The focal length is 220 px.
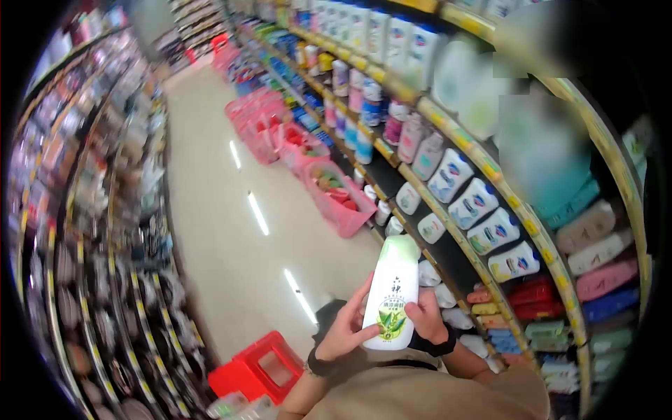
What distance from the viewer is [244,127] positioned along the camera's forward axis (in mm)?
1518

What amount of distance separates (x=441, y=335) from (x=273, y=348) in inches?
43.49

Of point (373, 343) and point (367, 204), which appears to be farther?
point (367, 204)

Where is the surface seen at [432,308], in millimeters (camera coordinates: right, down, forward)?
(139, 145, 254)

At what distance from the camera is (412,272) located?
249mm

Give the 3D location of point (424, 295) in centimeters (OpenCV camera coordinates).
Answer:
(12.9, 12.8, 26.6)

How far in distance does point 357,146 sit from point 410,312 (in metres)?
0.951

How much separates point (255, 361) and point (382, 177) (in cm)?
108.0

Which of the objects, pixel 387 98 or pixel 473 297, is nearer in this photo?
pixel 387 98

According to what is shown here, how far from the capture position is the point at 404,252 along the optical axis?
25.3 centimetres

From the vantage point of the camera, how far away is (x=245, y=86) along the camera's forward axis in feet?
6.199

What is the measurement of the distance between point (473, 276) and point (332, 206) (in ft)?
2.777

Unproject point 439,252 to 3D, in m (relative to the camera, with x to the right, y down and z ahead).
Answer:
(0.489, 0.215, 0.891)

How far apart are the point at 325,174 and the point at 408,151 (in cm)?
66.0

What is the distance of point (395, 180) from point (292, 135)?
0.847 meters

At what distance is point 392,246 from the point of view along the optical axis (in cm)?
25.7

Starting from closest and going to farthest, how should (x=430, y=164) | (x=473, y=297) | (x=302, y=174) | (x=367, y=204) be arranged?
(x=430, y=164), (x=473, y=297), (x=367, y=204), (x=302, y=174)

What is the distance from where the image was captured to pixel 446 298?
2.923 feet

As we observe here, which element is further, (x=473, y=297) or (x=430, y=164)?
(x=473, y=297)

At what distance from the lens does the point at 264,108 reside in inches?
62.00

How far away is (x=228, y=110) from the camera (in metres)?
1.605

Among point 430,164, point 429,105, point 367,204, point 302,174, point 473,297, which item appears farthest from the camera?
point 302,174

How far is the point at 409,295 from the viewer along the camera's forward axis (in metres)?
0.247
